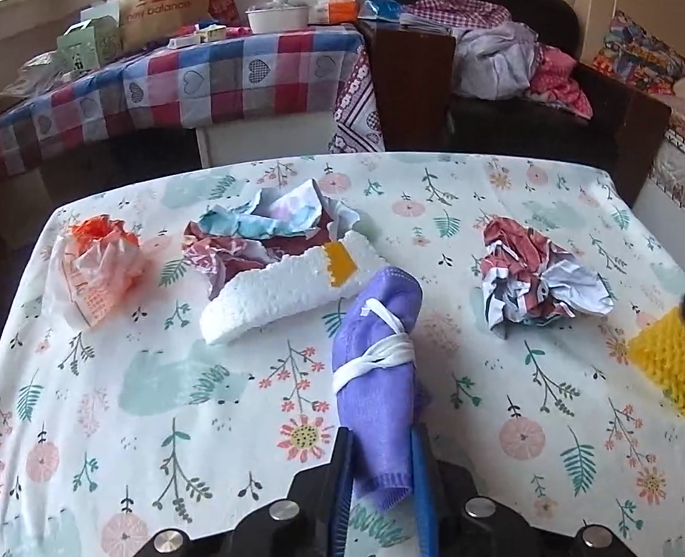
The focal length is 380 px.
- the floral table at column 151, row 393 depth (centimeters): 15.4
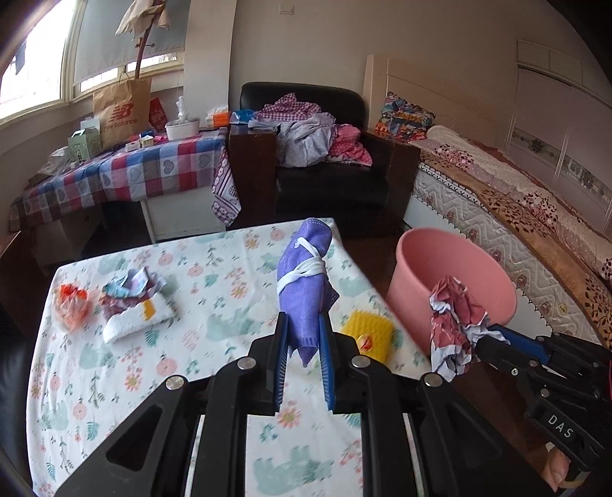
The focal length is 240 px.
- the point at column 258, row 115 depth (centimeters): 108.5
